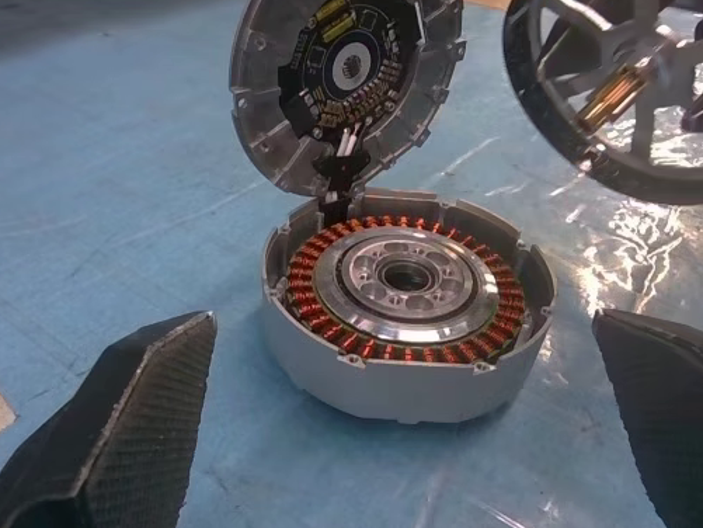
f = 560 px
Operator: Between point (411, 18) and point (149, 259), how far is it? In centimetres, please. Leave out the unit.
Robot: 13.3
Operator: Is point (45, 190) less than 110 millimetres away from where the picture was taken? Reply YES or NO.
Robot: NO.
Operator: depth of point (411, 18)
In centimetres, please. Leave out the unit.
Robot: 17.6
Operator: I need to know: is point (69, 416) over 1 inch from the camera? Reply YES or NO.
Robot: YES.
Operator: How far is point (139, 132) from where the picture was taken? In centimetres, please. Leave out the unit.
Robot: 30.4
